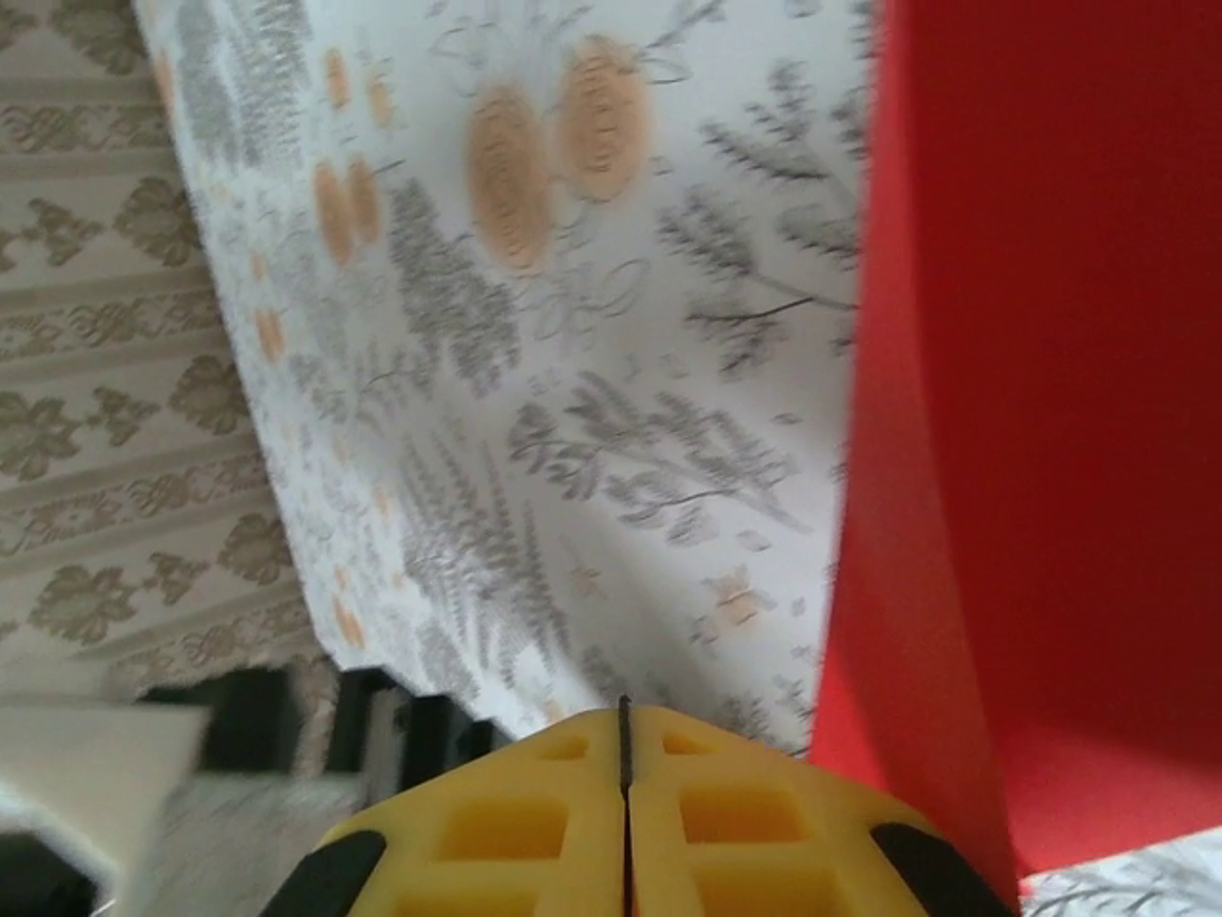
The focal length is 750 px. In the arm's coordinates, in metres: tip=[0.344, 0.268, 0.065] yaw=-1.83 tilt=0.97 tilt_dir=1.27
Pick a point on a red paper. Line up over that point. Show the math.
Red paper: pixel (1032, 421)
Where the gripper would land: (884, 604)
Error right in the picture ≈ 0.020 m
Error up in the picture ≈ 0.039 m
Picture right, in the arm's axes = (cos(yaw), sin(yaw)) = (cos(-1.83), sin(-1.83)) = (-0.256, -0.967)
Picture up, in the arm's axes = (-sin(yaw), cos(yaw)) = (0.967, -0.256)
Move = error right × picture right + error up × picture up = 0.020 × (-0.256, -0.967) + 0.039 × (0.967, -0.256) = (0.033, -0.029) m
Goal = tip + move = (0.344, 0.268) + (0.033, -0.029) = (0.377, 0.239) m
Distance to move = √(0.033² + (-0.029)²) = 0.044 m
Lined up already (within 0.02 m)? 0.044 ≥ 0.02, so no
